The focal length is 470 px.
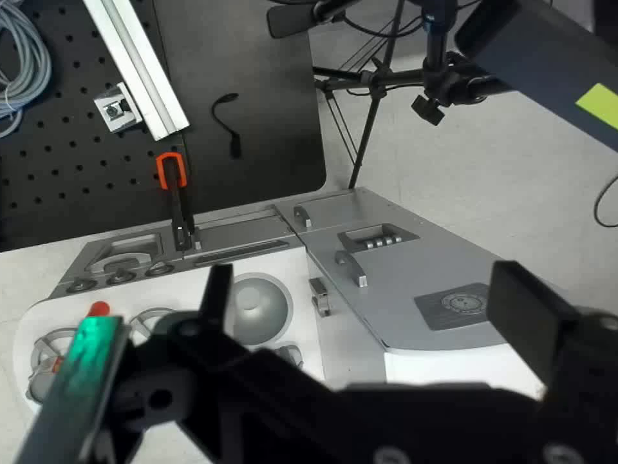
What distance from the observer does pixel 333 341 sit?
0.802 meters

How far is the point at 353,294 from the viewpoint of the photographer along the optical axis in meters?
0.691

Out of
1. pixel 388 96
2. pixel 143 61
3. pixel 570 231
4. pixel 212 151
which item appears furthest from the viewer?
pixel 570 231

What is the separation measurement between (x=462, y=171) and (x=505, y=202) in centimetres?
17.6

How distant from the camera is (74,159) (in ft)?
1.608

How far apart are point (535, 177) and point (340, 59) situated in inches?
27.32

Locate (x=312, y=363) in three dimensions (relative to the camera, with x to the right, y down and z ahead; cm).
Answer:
(0.6, 27.2, 97.4)

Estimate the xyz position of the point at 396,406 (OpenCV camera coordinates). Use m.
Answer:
(0.017, 0.033, 0.092)

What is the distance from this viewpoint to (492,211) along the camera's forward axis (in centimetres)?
143.2

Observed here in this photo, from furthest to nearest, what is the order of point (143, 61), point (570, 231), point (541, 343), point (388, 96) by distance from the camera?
point (570, 231) → point (388, 96) → point (143, 61) → point (541, 343)

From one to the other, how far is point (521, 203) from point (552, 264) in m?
0.242

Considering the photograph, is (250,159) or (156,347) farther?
(250,159)

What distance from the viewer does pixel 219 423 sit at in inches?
3.84

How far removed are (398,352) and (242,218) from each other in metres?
0.768

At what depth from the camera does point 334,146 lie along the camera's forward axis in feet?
4.228

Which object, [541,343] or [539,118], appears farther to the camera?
[539,118]

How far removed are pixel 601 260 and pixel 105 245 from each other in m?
1.488

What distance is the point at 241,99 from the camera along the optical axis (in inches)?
20.39

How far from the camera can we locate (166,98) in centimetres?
46.1

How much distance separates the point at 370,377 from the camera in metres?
0.619

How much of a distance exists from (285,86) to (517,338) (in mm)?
434

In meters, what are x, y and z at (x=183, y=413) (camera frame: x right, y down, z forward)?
(-0.031, 0.044, 0.113)

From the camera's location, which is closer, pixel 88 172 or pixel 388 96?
pixel 88 172
